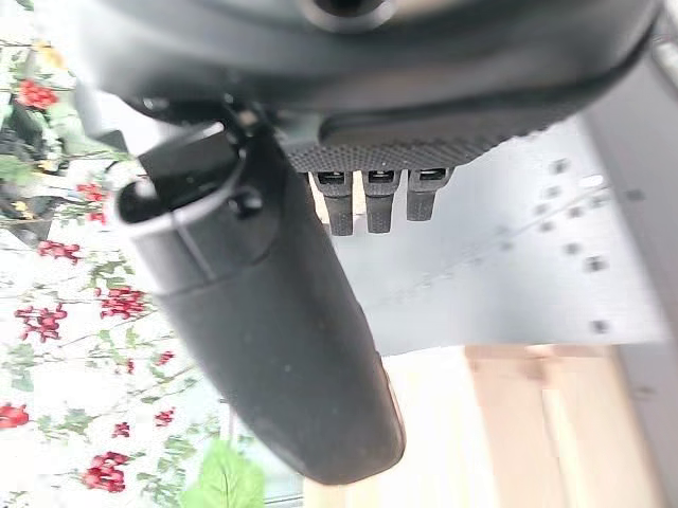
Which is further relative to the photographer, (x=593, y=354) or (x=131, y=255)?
(x=593, y=354)

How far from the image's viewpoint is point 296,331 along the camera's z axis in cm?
6.6

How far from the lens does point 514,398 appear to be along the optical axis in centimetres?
21.5

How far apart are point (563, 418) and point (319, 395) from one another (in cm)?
22.6

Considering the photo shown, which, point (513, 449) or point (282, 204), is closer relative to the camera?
point (282, 204)

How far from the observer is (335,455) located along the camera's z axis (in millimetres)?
89

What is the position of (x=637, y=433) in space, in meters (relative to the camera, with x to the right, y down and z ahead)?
(0.203, 0.116, 0.212)

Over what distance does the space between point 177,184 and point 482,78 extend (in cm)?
4.9

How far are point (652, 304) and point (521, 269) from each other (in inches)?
3.68

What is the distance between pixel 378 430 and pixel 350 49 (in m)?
0.09

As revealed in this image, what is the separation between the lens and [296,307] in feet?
0.21

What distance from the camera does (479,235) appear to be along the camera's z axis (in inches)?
13.91

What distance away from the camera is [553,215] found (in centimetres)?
27.5

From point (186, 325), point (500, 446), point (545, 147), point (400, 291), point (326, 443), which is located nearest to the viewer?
point (186, 325)

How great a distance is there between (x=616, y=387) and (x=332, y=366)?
259 millimetres

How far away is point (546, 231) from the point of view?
28.1cm

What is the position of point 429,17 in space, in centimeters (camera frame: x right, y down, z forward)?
(1.1, -3.0, 3.9)

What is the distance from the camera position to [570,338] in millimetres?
256

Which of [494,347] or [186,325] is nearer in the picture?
[186,325]

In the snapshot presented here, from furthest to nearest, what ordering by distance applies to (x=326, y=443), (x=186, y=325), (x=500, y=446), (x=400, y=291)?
(x=400, y=291) > (x=500, y=446) > (x=326, y=443) > (x=186, y=325)

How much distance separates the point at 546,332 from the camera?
27.6 centimetres

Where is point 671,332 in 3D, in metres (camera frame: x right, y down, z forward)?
(0.244, 0.052, 0.230)
